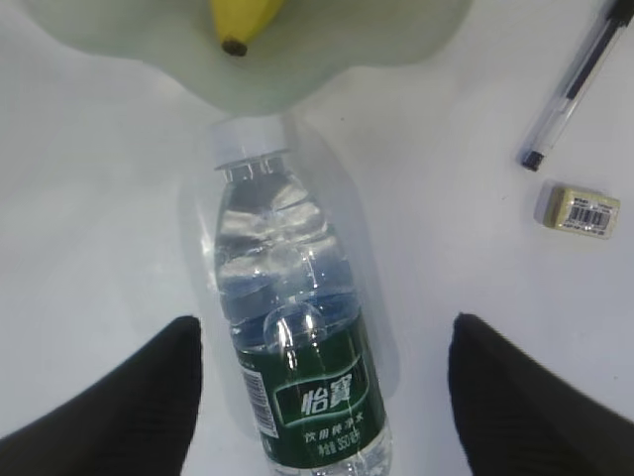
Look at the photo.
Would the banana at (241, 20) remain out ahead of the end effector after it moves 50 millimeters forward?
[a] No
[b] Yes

b

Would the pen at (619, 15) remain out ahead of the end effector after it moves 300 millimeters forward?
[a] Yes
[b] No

b

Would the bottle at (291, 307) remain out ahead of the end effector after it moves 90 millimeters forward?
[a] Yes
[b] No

b

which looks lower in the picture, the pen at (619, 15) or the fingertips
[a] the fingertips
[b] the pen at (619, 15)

a

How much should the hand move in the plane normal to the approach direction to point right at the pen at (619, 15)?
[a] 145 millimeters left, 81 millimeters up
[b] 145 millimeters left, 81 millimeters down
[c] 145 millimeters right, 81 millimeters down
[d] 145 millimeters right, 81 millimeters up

d

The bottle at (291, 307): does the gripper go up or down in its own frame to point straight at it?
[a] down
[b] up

a

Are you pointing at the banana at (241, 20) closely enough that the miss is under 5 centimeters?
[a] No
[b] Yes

a

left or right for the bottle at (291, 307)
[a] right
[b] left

b

